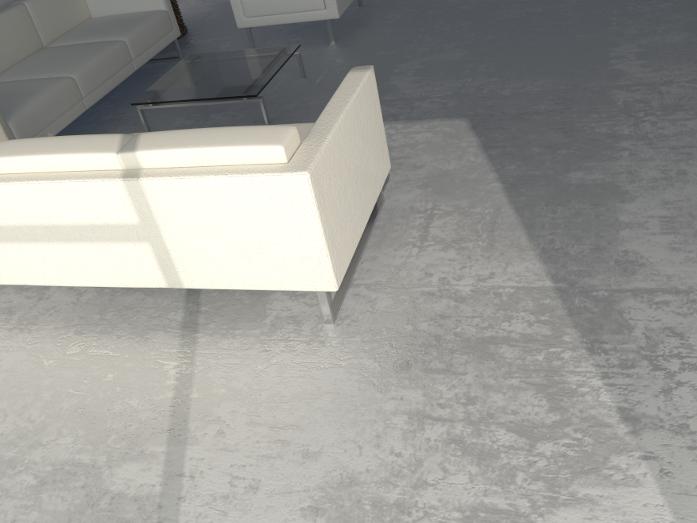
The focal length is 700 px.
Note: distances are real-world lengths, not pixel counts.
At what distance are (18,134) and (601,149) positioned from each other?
281cm

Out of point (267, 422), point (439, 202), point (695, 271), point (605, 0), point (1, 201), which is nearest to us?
point (267, 422)

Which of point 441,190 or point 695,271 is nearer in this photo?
point 695,271

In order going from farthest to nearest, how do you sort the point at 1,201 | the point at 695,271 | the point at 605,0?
the point at 605,0 > the point at 1,201 > the point at 695,271

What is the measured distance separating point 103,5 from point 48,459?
377cm

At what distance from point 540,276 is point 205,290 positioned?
1.23 metres

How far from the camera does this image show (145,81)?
4.81 metres

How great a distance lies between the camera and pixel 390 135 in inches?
135

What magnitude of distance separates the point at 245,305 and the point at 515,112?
170cm

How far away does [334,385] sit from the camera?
7.00 ft

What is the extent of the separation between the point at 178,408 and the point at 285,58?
2.50 m

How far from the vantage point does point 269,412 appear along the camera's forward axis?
210 cm

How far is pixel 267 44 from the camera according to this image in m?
4.98

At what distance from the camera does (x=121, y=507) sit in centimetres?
192

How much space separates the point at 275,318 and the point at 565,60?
91.8 inches

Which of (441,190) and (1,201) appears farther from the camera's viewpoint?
(441,190)

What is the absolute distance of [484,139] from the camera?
3.22 meters

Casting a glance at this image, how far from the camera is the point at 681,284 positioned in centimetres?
220

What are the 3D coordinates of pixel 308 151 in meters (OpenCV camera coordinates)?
(-0.12, -0.33, 2.11)

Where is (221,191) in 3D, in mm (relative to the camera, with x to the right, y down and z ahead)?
(-381, -209, 2126)

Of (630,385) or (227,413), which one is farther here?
(227,413)

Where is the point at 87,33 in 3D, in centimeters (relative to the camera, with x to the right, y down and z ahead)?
(-169, -148, 460)

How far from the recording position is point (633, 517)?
1.61m
